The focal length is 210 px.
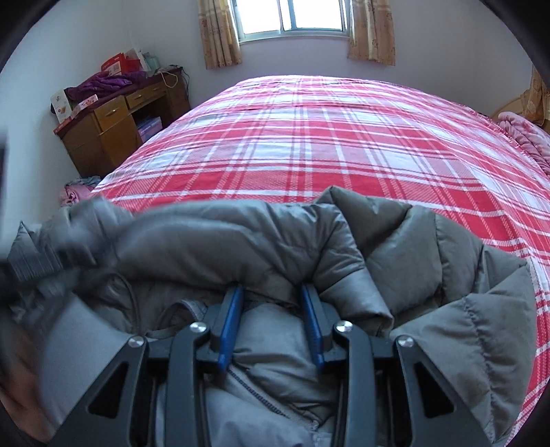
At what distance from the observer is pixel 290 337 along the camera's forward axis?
88mm

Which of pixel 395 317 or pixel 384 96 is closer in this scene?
pixel 395 317

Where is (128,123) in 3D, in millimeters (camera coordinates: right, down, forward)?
(-964, -742, 1055)

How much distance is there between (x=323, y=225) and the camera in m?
0.112

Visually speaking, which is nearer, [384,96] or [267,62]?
[384,96]

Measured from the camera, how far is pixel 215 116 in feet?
1.325

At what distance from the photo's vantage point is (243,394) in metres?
0.066

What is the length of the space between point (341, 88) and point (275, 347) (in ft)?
2.404

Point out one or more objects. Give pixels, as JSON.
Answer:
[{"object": "boxes", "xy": [65, 103]}, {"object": "red packaging", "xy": [119, 64]}]

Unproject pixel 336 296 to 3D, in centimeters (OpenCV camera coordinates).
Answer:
(3.3, 3.1, 9.8)

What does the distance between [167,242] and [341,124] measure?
0.318 metres

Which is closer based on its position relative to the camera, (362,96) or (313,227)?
(313,227)

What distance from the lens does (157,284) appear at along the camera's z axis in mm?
117

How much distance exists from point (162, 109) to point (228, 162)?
5.822 ft

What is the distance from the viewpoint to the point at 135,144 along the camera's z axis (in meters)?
1.180

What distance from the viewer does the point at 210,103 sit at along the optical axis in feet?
1.784

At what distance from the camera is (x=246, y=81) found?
83.2 centimetres

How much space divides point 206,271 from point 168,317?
3.9 centimetres
